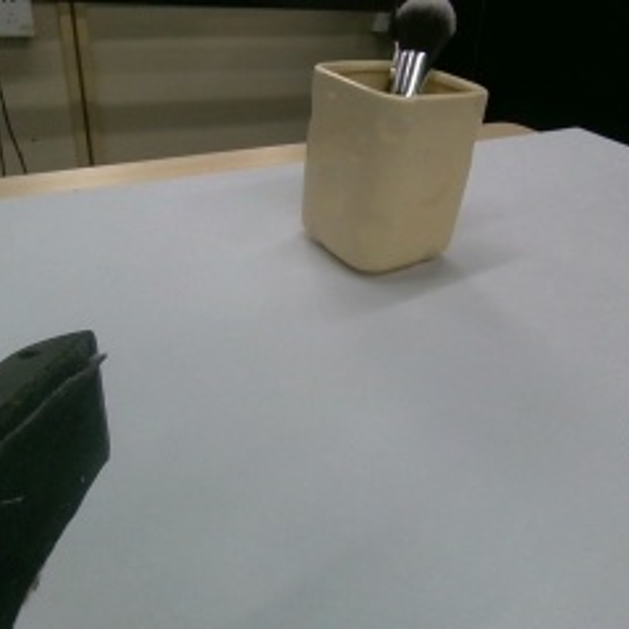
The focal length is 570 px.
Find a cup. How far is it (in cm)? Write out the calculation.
Location: (389, 142)
Opposite edges: (368, 272), (398, 99)
Size in the image = √((398 − 368)² + (272 − 99)²) = 176 px
Real size ≈ 10.0 cm
Depth = focal length × real size ÷ size in the image = 570 × 10.0 ÷ 176 = 32.4 cm
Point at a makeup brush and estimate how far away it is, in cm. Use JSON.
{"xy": [423, 32], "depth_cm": 33.8}
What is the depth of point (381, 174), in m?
0.308
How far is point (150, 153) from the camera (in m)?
1.539
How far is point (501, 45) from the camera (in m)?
1.384
